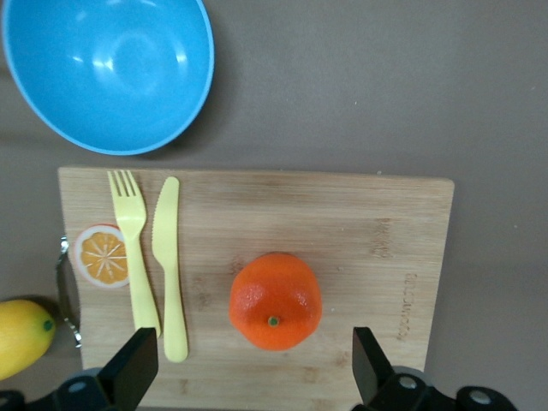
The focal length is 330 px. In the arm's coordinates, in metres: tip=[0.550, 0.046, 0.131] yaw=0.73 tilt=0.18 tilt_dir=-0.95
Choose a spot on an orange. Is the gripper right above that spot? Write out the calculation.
Orange: pixel (275, 308)
Spot straight below the gripper: (267, 242)
Offset right in the picture ≈ 0.007 m
Offset up in the picture ≈ -0.029 m
Picture right, in the arm's axes = (cos(yaw), sin(yaw)) = (cos(0.73), sin(0.73)) = (0.745, 0.667)
Picture up, in the arm's axes = (-sin(yaw), cos(yaw)) = (-0.667, 0.745)
Move = offset right × picture right + offset up × picture up = 0.007 × (0.745, 0.667) + (-0.029) × (-0.667, 0.745) = (0.025, -0.017) m
Goal = tip + move = (0.550, 0.046) + (0.025, -0.017) = (0.575, 0.029) m
Distance to move = √(0.025² + (-0.017)²) = 0.030 m
Lined up (within 0.02 m)? 0.030 ≥ 0.02, so no
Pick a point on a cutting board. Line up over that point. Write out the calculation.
Cutting board: pixel (370, 233)
Spot straight below the gripper: (267, 242)
Offset right in the picture ≈ 0.088 m
Offset up in the picture ≈ 0.006 m
Picture right, in the arm's axes = (cos(yaw), sin(yaw)) = (cos(0.73), sin(0.73)) = (0.745, 0.667)
Picture up, in the arm's axes = (-sin(yaw), cos(yaw)) = (-0.667, 0.745)
Move = offset right × picture right + offset up × picture up = 0.088 × (0.745, 0.667) + 0.006 × (-0.667, 0.745) = (0.062, 0.063) m
Goal = tip + move = (0.550, 0.046) + (0.062, 0.063) = (0.612, 0.109) m
Distance to move = √(0.062² + 0.063²) = 0.088 m
Lined up before moving (within 0.02 m)? 0.088 ≥ 0.02, so no
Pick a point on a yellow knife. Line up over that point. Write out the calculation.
Yellow knife: pixel (166, 227)
Spot straight below the gripper: (267, 242)
Offset right in the picture ≈ -0.085 m
Offset up in the picture ≈ 0.016 m
Picture right, in the arm's axes = (cos(yaw), sin(yaw)) = (cos(0.73), sin(0.73)) = (0.745, 0.667)
Picture up, in the arm's axes = (-sin(yaw), cos(yaw)) = (-0.667, 0.745)
Move = offset right × picture right + offset up × picture up = -0.085 × (0.745, 0.667) + 0.016 × (-0.667, 0.745) = (-0.074, -0.045) m
Goal = tip + move = (0.550, 0.046) + (-0.074, -0.045) = (0.476, 0.001) m
Distance to move = √((-0.074)² + (-0.045)²) = 0.087 m
Lined up before moving (within 0.02 m)? 0.087 ≥ 0.02, so no
